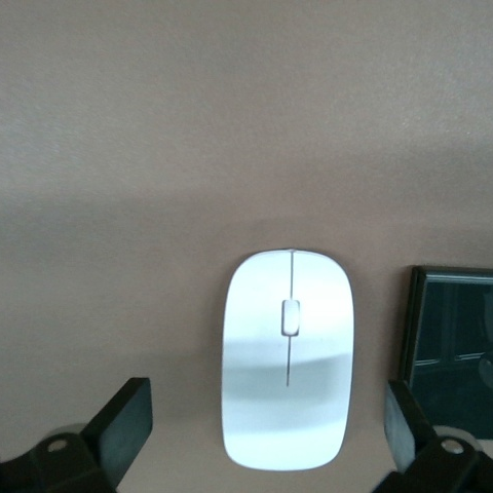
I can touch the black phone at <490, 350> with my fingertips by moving 10.3 cm to the right, 1.3 cm up and 2.3 cm forward.
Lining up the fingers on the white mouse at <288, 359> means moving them 0.8 cm to the right and 1.6 cm up.
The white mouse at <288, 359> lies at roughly 16.6 cm from the camera.
